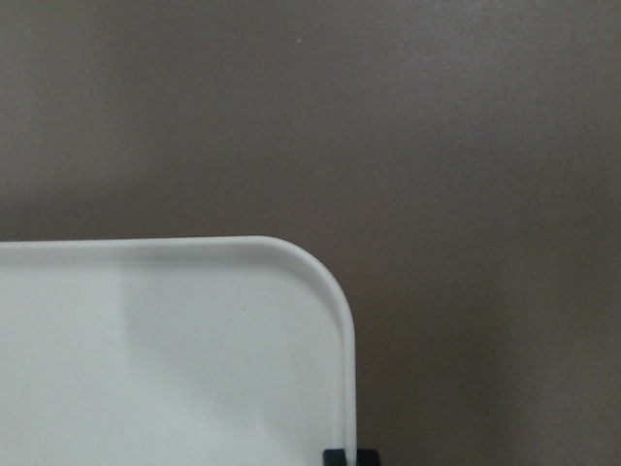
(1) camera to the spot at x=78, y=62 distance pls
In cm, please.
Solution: 24.9 cm
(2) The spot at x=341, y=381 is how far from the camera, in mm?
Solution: 178 mm
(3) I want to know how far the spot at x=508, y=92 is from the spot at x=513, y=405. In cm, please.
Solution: 13.8 cm
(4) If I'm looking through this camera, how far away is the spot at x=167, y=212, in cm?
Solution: 23.6 cm
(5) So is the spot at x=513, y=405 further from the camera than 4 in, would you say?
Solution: yes
